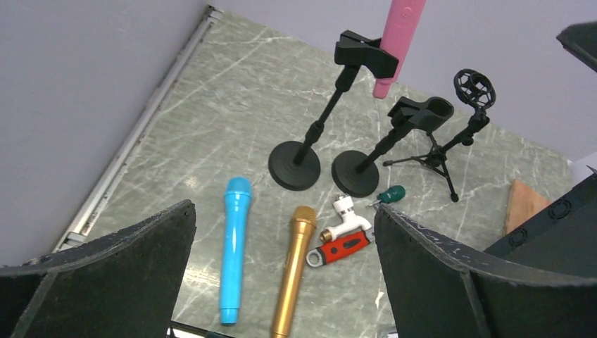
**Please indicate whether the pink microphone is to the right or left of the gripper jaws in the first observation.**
Right

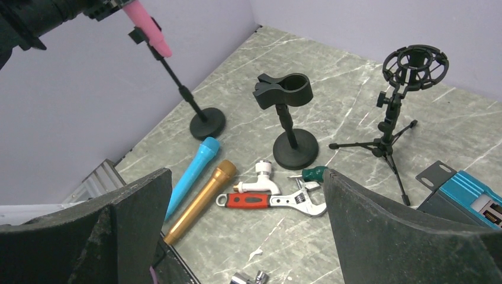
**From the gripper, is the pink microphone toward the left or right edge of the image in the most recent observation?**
Left

